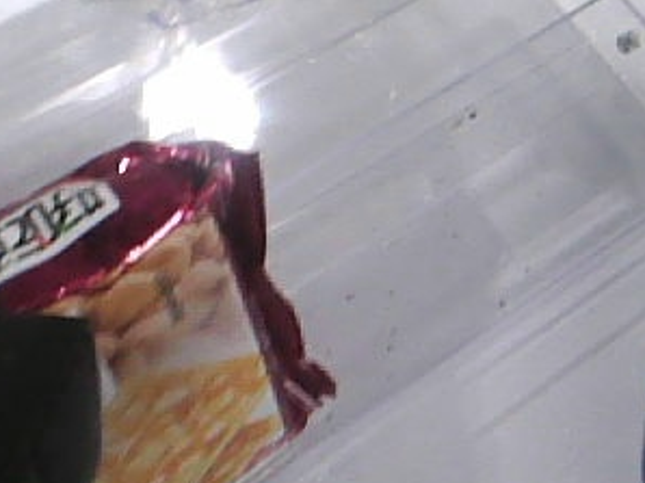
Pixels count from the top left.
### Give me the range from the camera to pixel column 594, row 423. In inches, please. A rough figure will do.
About 14 in from the camera.

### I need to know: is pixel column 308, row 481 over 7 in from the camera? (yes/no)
yes

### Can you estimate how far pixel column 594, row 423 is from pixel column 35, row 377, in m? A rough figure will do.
approx 0.28 m

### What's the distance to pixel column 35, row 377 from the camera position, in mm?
Approximately 100 mm.

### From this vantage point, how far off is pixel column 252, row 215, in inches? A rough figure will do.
That's 10 in.

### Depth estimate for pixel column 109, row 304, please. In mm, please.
Its depth is about 235 mm.

